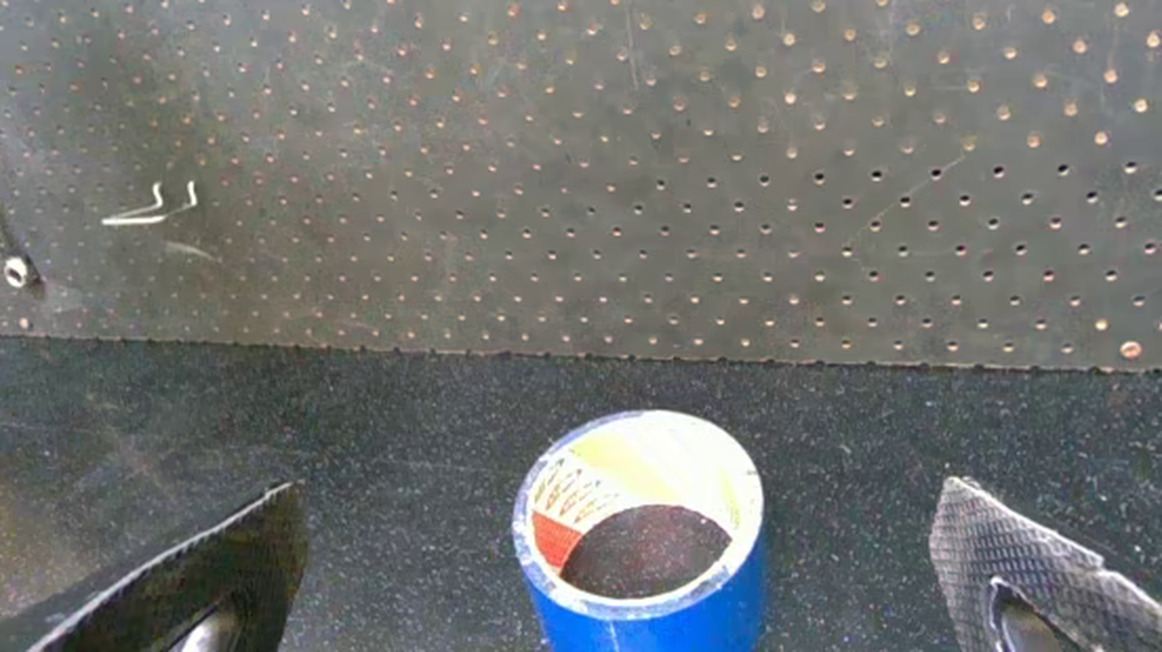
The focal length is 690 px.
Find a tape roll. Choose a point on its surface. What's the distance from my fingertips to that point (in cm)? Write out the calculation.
Where the fingertips would meet: pixel (621, 491), depth ≈ 9.9 cm
Tape roll: pixel (638, 501), depth ≈ 29.3 cm
Forward = object depth − fingertip depth = 29.3 − 9.9 = 19.4 cm
Right of the fingertips ≈ 0.8 cm
Down from the fingertips ≈ 6.4 cm
Distance = √(forward² + right² + down²) = √(19.4² + 0.8² + 6.4²) = 20.4 cm
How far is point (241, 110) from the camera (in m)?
0.399
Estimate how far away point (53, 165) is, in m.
0.454
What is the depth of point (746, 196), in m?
0.344
